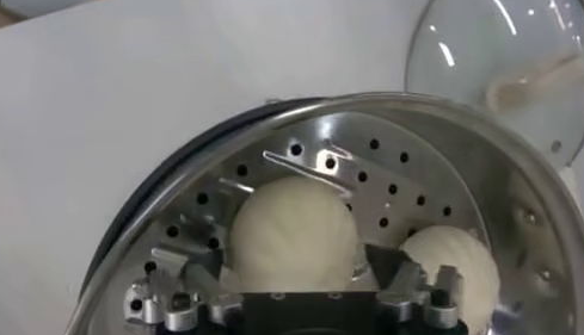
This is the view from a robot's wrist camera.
(1) Can you tell how far pixel (516, 25) is from the camera (inches)?
Solution: Around 18.7 inches
(2) How far away from the viewer does pixel (66, 181) sit (inches)?
Solution: Around 13.2 inches
(3) Between pixel (65, 16) and pixel (423, 48), how far is it (inches)?
Solution: Around 14.0 inches
(4) depth check: pixel (330, 311) vs pixel (129, 332), which is farther
Solution: Pixel (129, 332)
(5) What depth would a depth sensor at the camera report for pixel (65, 16) (inches)?
Solution: Around 12.7 inches
